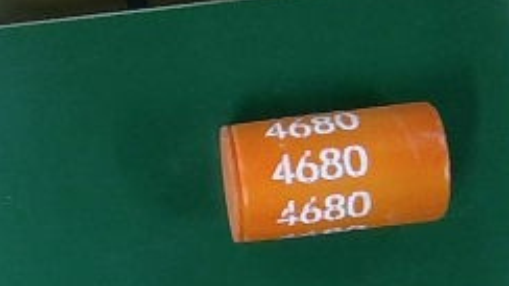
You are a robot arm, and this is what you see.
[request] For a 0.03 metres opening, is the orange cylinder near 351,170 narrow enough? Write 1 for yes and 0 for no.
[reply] 0
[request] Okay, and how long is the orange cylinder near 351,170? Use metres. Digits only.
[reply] 0.087
